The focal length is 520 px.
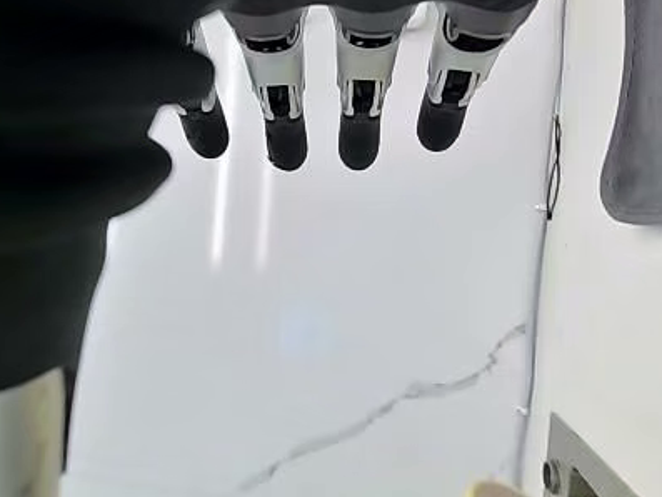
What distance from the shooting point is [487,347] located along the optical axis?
1.830ft

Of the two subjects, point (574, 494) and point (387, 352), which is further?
point (387, 352)

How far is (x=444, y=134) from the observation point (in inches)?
7.00

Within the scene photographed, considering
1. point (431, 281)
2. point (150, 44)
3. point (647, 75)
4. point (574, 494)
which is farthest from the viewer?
point (431, 281)

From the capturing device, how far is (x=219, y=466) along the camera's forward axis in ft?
1.967

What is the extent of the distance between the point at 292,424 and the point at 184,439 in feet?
0.428

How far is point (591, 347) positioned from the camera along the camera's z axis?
0.394m

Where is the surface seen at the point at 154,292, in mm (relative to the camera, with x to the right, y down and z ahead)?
(-210, 53, 617)

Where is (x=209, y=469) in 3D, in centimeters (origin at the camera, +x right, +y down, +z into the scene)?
(-13.9, 25.3, 60.1)

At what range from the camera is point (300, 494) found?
58.5 centimetres

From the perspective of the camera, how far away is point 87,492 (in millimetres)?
622

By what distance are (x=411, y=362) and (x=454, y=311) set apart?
73mm

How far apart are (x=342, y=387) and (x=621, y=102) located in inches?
15.24

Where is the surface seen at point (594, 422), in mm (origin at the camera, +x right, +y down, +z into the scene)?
(183, 121, 373)

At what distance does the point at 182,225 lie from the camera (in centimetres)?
61.4

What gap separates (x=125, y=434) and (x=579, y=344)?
50.1 centimetres

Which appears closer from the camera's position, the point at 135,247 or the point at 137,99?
the point at 137,99

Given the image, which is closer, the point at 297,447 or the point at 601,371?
the point at 601,371

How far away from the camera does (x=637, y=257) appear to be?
32.8 centimetres

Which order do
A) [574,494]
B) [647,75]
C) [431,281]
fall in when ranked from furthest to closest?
[431,281]
[574,494]
[647,75]

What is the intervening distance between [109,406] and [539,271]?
51.3 cm

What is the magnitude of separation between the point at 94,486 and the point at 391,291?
422 millimetres

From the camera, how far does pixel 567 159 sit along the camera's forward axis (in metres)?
0.499
